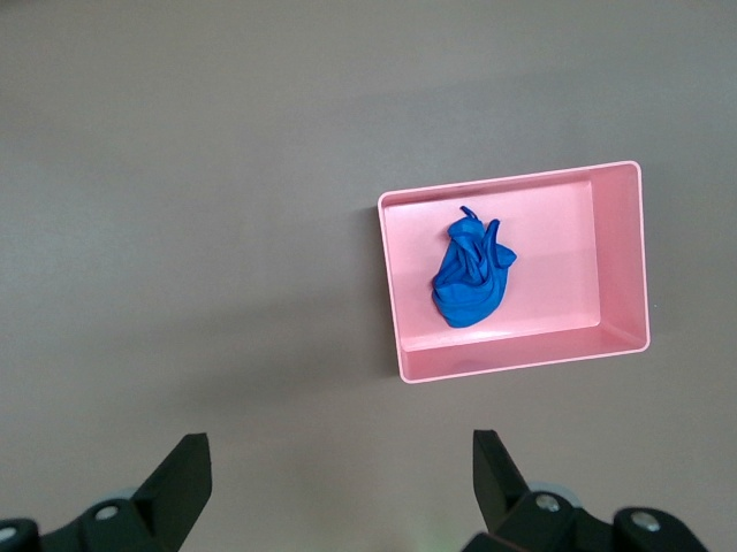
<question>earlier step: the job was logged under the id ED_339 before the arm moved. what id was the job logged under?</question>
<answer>the job was logged under ED_339.</answer>
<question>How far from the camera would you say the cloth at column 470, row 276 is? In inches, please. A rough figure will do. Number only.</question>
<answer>24</answer>
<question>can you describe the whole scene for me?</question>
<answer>a pink rectangular bin sits on a plain grey surface, with a crumpled blue cloth-like item inside it. two black gripper fingers poke in along the bottom edge, and the rest of the surface is empty.</answer>
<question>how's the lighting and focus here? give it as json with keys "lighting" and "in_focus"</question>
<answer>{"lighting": "soft, with gentle shadows", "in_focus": true}</answer>
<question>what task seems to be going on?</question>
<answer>it looks like a gripper is picking up a blue cloth-like item from a pink bin or has just put it there.</answer>
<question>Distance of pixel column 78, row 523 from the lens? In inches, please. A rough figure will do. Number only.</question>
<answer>4</answer>
